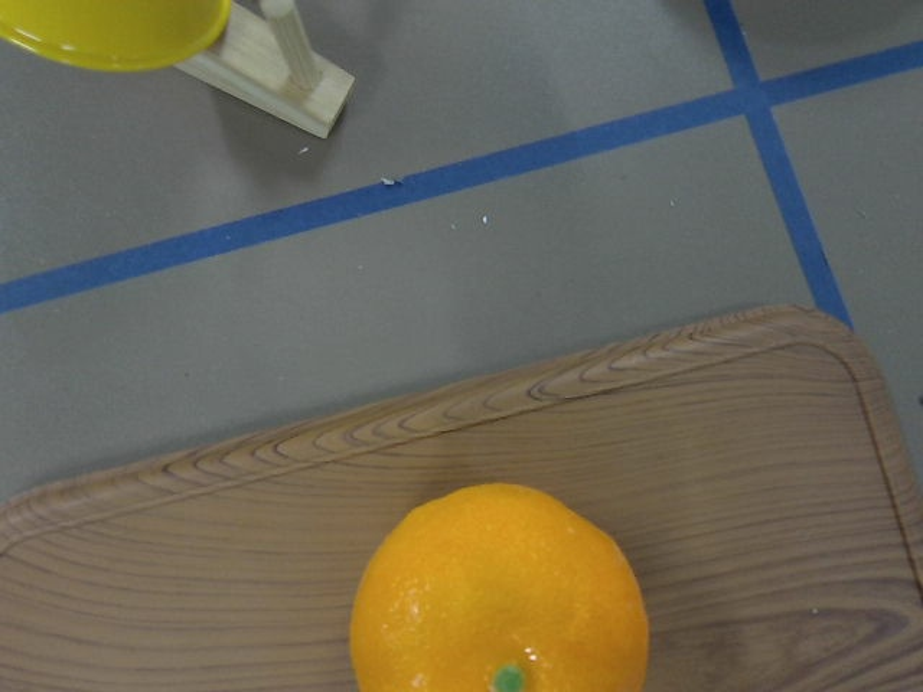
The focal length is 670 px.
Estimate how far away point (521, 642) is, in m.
0.15
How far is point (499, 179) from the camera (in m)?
0.24
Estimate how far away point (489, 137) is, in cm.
23.8
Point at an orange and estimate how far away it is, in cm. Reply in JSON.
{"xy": [495, 590], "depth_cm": 15.2}
